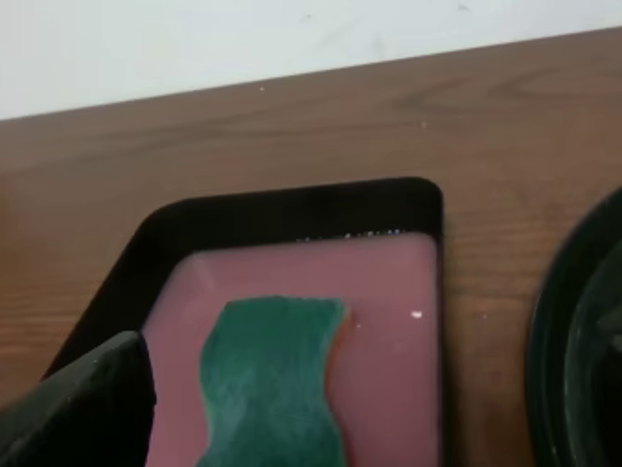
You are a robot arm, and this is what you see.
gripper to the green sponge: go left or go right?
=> Left.
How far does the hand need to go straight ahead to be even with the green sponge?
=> Approx. 90 millimeters.
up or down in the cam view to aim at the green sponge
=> Down.
